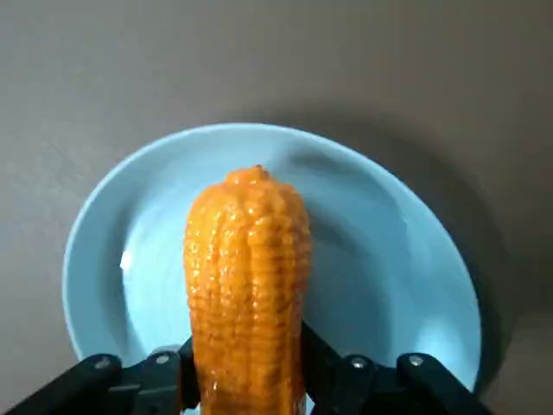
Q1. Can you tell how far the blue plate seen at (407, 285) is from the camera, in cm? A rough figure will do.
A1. 14 centimetres

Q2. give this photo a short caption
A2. gripper holding an ear of corn

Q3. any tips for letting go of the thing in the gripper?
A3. lower it gently before opening the jaws

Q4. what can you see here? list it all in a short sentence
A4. there's a shiny yellow-orange corn cob, a light blue plate, a black gripper and a plain greyish surface.

